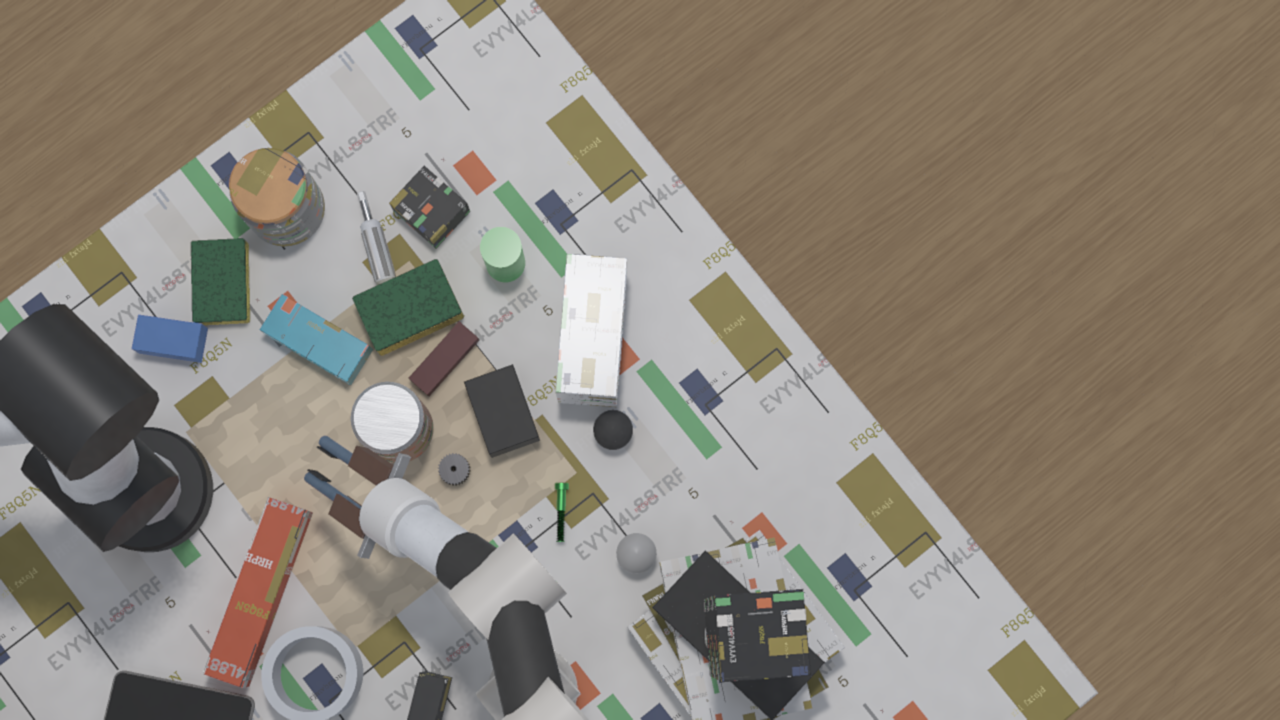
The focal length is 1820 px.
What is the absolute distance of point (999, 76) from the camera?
296.5cm

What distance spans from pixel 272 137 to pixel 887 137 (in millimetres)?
1248

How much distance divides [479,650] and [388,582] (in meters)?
0.12

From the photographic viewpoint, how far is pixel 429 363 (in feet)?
6.38

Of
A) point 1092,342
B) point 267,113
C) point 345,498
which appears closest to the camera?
point 345,498

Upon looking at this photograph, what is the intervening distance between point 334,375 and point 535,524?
10.54 inches

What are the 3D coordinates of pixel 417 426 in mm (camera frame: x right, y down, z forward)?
(-225, 67, 1843)

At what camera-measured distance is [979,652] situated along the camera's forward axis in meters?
1.93

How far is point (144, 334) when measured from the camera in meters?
1.93

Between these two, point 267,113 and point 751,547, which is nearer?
point 751,547

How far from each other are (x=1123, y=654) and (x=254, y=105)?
1.63 m

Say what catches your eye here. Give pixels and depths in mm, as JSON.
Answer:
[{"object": "ball", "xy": [613, 429], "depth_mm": 1913}, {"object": "box", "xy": [316, 339], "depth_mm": 1933}]

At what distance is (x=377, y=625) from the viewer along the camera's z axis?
192.2cm

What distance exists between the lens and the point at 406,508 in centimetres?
167.3

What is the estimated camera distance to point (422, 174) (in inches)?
76.86

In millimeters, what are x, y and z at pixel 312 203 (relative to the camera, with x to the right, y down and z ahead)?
(-343, -164, 1911)

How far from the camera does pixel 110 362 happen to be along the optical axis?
1477 mm

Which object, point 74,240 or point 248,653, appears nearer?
point 248,653
